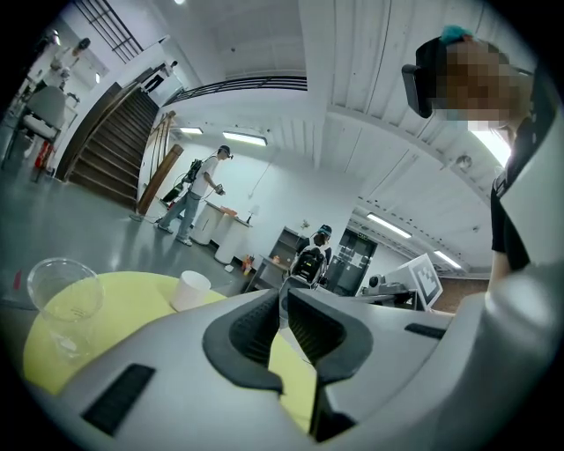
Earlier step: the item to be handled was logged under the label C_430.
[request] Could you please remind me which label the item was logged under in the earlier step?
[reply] The label was C_430.
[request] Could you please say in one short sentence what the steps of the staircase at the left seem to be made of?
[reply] The steps seem to be made of dark wood.
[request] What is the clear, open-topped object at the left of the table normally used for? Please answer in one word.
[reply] Drinking
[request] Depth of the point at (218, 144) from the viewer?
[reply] roughly 3.27 meters
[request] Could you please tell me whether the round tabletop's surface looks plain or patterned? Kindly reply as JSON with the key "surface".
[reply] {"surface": "plain"}
